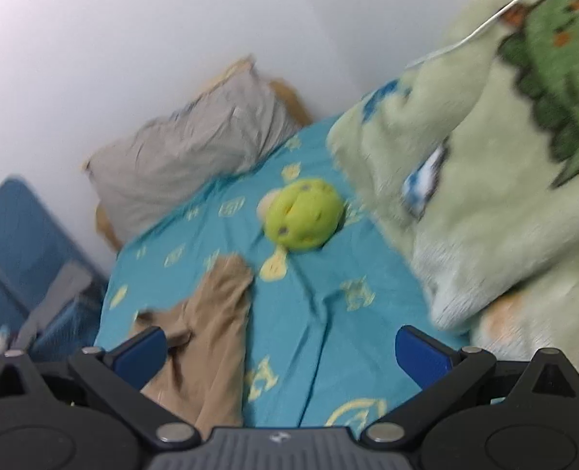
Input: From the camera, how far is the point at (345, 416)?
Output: 30.6cm
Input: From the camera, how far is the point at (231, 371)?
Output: 40.1cm
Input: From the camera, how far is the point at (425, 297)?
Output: 38.6cm
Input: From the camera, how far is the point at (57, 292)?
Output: 113.4cm
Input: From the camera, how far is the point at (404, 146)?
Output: 31.5cm
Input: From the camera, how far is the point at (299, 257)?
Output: 58.8cm
